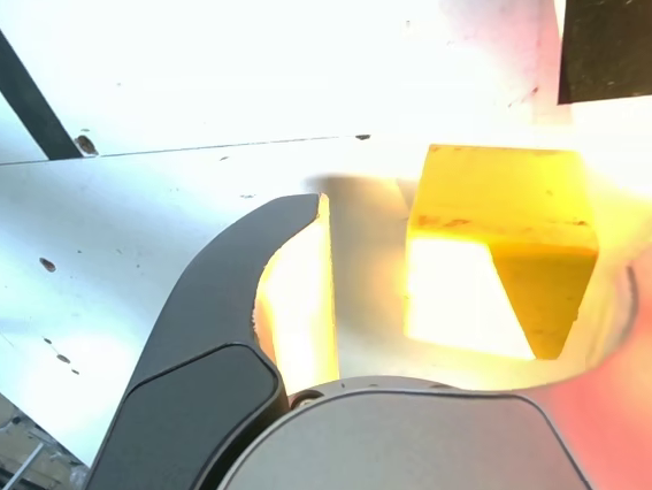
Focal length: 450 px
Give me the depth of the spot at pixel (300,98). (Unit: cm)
13.3 cm

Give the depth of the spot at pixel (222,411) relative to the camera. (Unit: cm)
6.5 cm

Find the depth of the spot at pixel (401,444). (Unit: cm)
5.5 cm

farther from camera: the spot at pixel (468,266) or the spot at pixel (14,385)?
the spot at pixel (14,385)

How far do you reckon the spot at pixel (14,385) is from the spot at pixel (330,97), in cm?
43.6 cm

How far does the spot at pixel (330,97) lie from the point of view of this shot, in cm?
13.0 cm

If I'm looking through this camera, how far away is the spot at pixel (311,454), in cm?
5.6 cm

